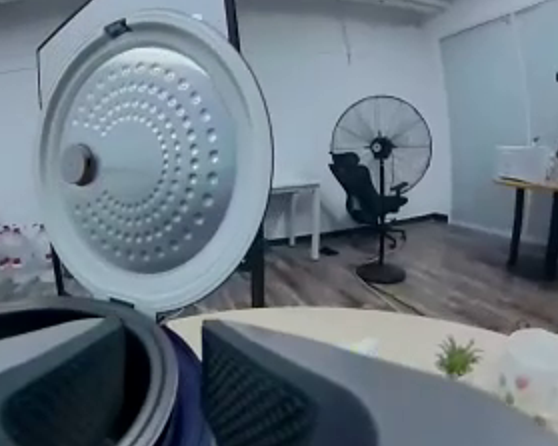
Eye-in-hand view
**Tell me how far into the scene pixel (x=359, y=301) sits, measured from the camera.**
89.1 in

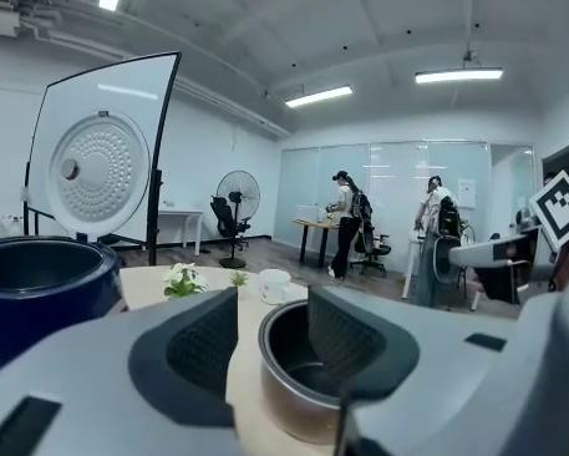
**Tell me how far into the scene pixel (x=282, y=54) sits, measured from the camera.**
98.9 in

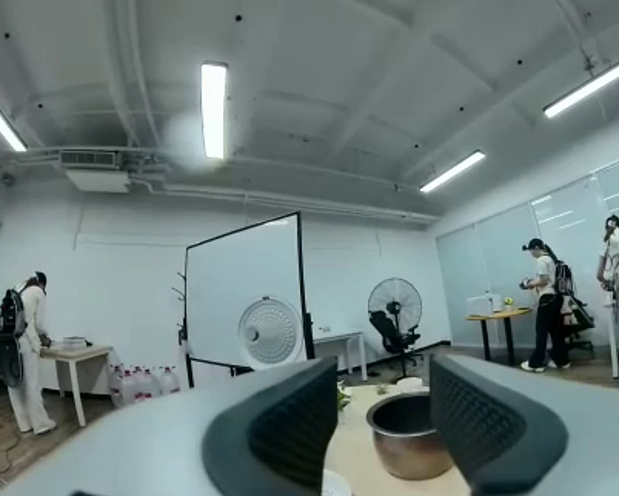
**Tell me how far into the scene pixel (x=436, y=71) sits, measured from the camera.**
83.9 in

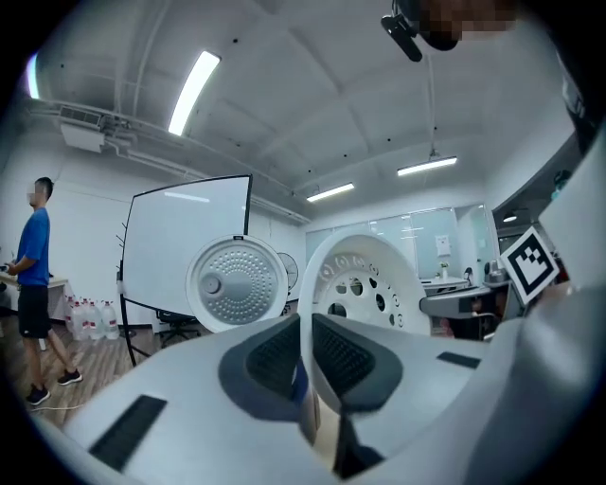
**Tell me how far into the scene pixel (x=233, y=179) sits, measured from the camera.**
31.8 in

